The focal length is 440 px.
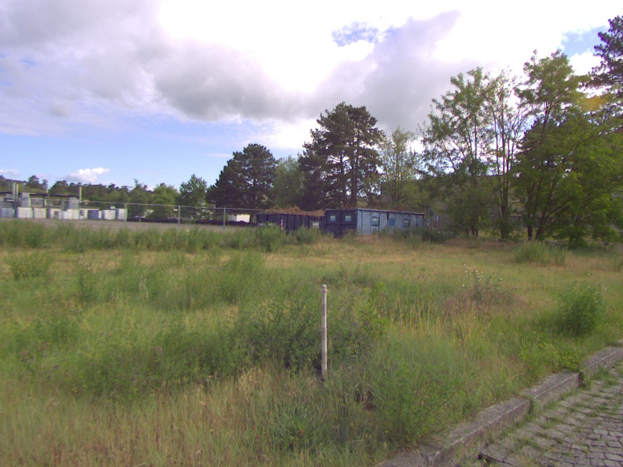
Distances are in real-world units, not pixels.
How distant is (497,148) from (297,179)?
54073 millimetres

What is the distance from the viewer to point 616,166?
2099 centimetres

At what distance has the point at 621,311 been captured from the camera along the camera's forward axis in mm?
6862

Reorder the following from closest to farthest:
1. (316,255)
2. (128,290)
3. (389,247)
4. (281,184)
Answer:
(128,290) < (316,255) < (389,247) < (281,184)

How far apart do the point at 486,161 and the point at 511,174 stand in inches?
252

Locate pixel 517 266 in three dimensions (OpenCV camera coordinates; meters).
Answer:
(6.70, 1.03, 14.34)

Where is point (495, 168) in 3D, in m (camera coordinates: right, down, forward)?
(10.41, -3.55, 24.86)

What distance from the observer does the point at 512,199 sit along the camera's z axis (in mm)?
27583

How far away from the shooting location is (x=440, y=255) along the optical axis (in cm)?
1741

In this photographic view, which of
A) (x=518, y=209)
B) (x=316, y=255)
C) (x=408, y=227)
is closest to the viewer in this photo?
(x=316, y=255)

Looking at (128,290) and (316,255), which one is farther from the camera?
(316,255)

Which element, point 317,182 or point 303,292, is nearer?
point 303,292

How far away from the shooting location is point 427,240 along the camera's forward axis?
947 inches

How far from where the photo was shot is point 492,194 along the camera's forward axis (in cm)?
2444

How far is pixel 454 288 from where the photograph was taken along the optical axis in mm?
8702

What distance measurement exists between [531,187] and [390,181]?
131ft

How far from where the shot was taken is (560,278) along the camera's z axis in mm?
11428

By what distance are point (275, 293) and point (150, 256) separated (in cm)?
732

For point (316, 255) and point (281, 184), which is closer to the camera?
point (316, 255)

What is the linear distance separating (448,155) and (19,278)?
72.4 ft

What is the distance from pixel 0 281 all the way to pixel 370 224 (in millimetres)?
18336

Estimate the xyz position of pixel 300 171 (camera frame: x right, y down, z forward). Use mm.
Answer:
(-1612, -9151, 66433)

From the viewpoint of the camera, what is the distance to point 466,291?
7.29m
